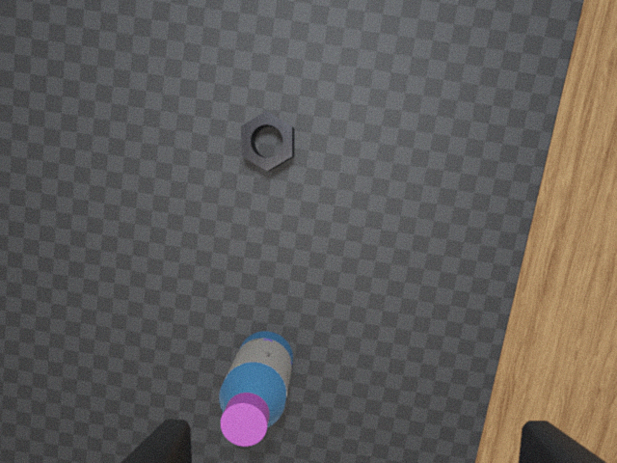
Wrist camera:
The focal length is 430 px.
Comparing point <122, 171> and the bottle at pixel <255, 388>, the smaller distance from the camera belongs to the bottle at pixel <255, 388>.
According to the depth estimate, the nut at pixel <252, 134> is 32.5 cm from the camera.
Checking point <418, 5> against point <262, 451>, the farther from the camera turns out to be point <262, 451>.
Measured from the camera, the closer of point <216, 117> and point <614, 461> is point <216, 117>.
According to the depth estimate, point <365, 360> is 36.9 cm from the camera.
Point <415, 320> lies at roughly 36.2 cm from the camera.
